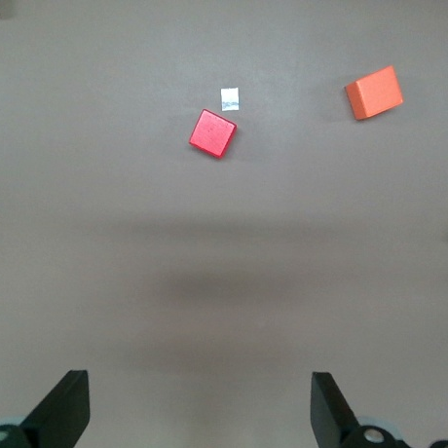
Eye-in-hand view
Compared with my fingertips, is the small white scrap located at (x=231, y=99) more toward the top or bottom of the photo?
top

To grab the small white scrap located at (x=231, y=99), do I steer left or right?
right

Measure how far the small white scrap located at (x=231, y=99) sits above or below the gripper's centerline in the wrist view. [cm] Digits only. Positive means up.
+22.3

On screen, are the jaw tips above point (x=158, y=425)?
yes

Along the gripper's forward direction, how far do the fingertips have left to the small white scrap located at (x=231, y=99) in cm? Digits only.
38.5

